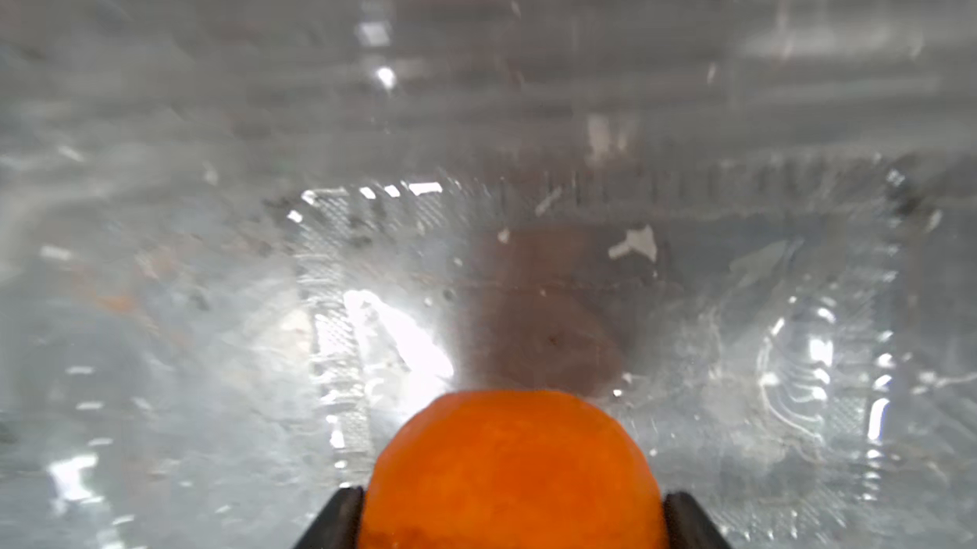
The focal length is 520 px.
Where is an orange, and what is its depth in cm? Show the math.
Location: (511, 532)
Endpoints: (358, 537), (665, 537)
Apparent size = 665 - 358 = 307 px
Real size: about 4.8 cm
Distance from the camera = focal length * real size / apparent size = 520 * 4.8 / 307 = 8.1 cm
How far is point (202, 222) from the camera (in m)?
0.127
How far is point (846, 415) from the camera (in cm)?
12.8
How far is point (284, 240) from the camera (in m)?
0.126
